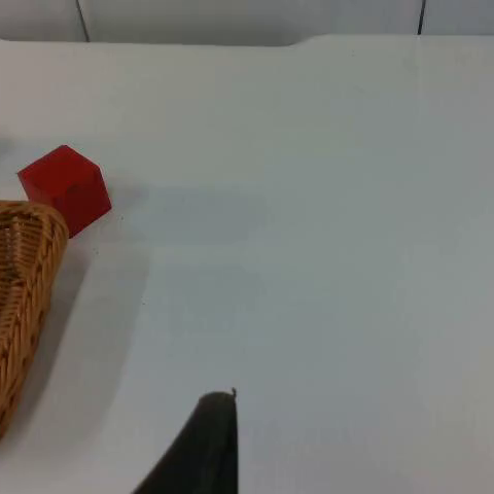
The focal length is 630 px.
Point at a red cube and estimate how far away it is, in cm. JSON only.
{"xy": [65, 189], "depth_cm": 50.7}
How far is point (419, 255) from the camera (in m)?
0.51
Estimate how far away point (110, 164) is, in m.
0.60
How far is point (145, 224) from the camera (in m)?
0.54
